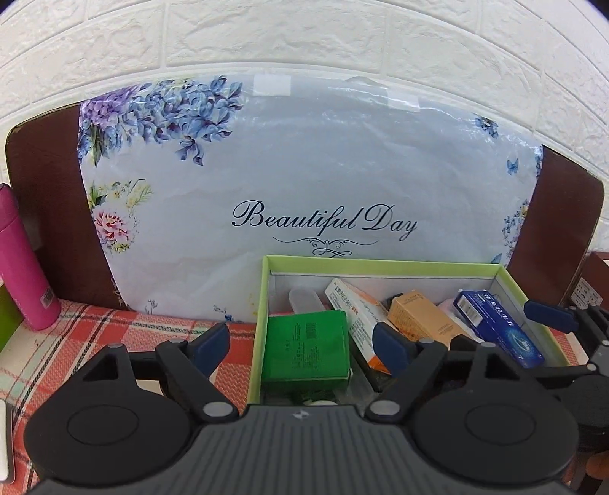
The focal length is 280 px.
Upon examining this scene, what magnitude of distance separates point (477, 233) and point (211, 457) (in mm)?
307

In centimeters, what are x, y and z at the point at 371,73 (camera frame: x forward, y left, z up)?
(20.0, -6.1, 15.8)

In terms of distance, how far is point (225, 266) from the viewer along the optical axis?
10.83 inches

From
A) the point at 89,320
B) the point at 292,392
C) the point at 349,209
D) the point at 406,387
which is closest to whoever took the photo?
the point at 406,387

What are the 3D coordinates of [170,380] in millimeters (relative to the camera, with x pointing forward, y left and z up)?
(75, 40, -38)

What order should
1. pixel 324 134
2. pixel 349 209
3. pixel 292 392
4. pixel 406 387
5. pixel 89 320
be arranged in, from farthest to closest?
pixel 89 320 → pixel 349 209 → pixel 324 134 → pixel 292 392 → pixel 406 387

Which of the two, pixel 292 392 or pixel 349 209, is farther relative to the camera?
pixel 349 209

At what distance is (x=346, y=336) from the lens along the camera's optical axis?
19.9cm

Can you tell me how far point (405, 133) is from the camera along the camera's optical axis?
0.684 ft

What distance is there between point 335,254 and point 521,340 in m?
0.206

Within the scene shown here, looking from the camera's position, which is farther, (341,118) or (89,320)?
(89,320)

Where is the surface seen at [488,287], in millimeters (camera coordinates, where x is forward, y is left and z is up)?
(290, -229, -36)

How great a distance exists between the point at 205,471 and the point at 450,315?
27.0 centimetres

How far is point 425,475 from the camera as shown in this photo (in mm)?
37

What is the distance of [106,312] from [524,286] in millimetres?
572

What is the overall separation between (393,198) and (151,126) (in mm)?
221

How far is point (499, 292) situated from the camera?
0.901 feet

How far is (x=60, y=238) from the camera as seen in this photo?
24.9cm

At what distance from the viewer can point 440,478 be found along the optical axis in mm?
35

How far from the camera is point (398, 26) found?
173 mm

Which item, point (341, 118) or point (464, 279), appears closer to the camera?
point (341, 118)

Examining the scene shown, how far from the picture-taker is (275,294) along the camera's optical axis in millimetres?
278

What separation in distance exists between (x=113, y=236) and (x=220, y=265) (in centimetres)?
12.2
